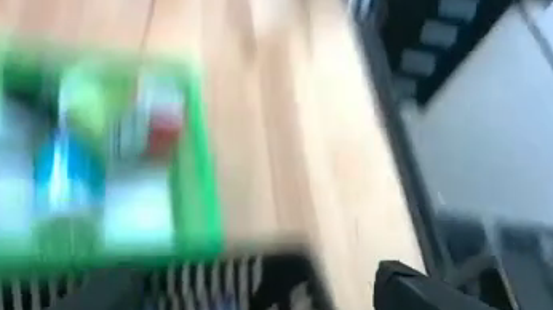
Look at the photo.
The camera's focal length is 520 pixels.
Prompt: Do you know how far the fingertips are from the black tray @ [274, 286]?
Response: 5.2 inches

